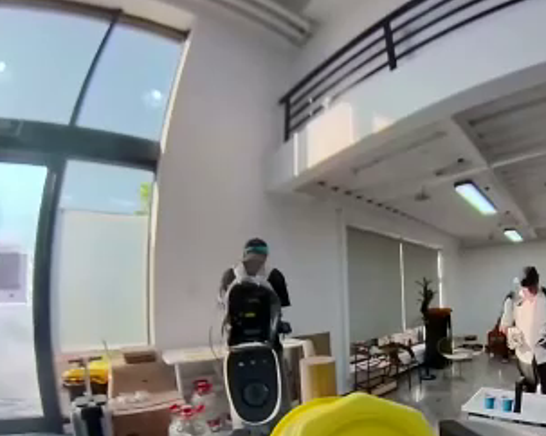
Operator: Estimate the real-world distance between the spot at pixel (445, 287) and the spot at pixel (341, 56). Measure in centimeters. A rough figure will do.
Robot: I'd say 484 centimeters.
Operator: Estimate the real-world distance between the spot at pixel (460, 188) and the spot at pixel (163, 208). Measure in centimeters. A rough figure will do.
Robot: I'd say 297 centimeters.
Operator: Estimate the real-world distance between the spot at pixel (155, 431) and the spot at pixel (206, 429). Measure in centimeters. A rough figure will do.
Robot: I'd say 36 centimeters.
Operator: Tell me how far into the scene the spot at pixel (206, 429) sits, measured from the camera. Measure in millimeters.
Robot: Roughly 1336 millimeters.
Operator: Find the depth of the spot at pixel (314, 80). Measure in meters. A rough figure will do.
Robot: Maybe 3.33 meters.
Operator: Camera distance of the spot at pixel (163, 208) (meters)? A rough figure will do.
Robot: Its depth is about 2.64 meters.
